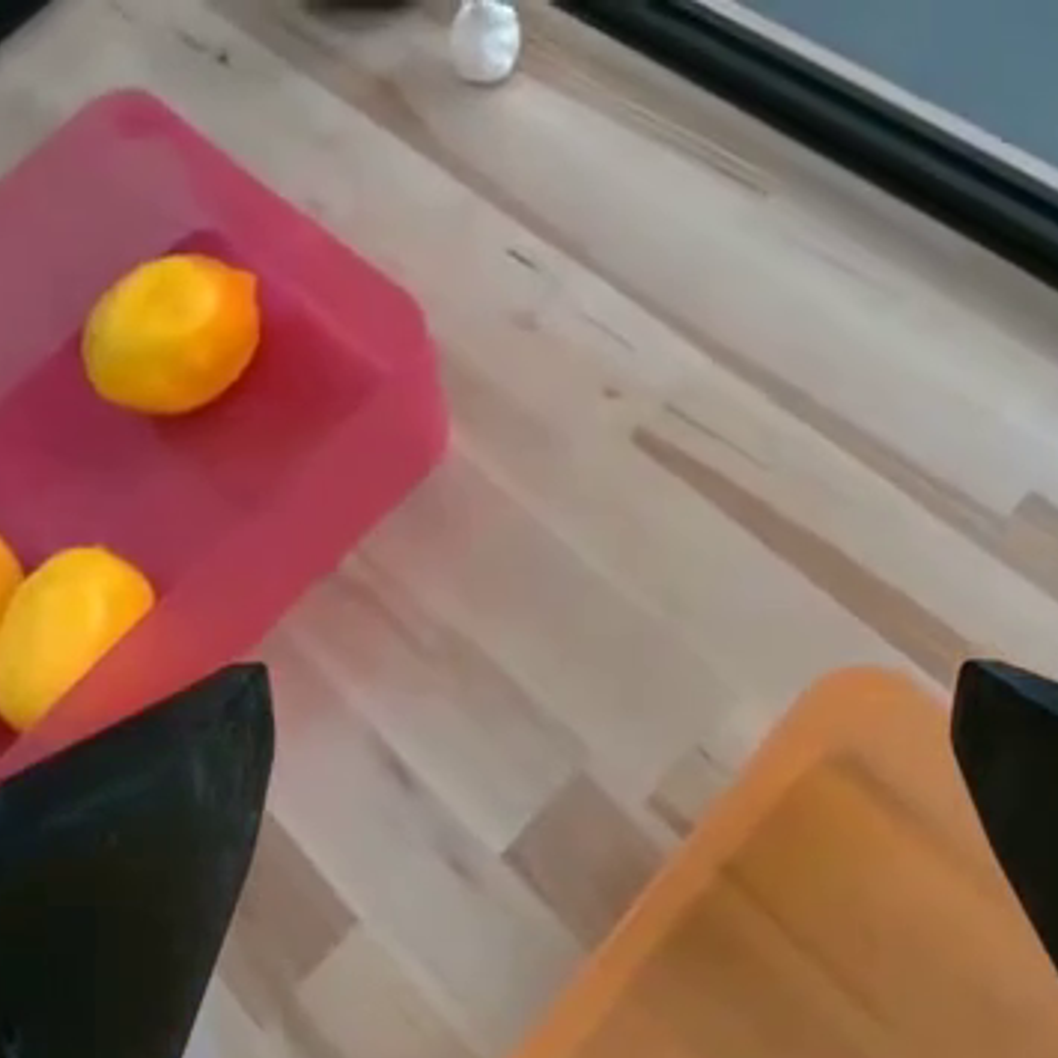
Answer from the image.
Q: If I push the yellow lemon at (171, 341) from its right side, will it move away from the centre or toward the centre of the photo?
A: away from the centre
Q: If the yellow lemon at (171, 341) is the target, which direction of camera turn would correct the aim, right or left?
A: left
